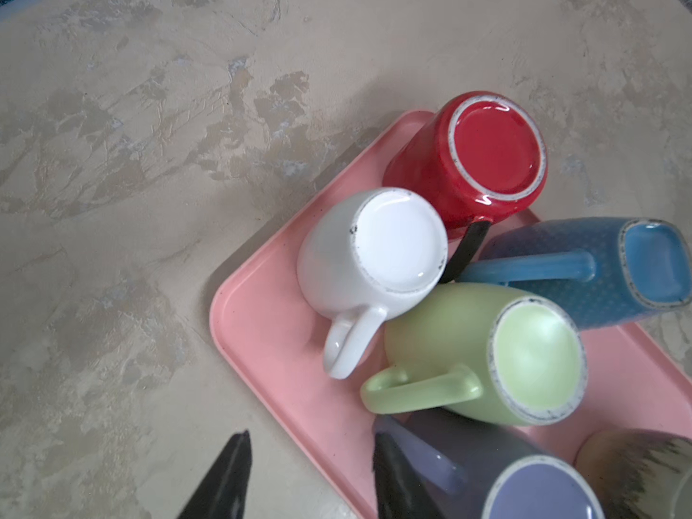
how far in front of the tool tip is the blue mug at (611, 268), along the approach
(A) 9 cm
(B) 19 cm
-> (A)
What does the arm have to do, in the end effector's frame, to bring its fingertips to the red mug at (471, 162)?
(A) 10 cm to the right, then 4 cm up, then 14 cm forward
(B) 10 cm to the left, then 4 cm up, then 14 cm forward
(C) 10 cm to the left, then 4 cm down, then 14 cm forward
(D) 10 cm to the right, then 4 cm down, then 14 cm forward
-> (A)
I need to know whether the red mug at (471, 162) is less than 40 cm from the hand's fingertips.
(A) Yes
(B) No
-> (A)
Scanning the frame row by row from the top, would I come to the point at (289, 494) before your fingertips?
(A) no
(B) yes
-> (A)
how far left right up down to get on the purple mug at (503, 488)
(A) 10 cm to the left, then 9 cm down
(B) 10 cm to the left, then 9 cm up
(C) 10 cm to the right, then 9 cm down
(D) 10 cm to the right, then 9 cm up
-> (C)
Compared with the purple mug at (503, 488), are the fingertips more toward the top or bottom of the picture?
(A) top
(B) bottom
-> (A)
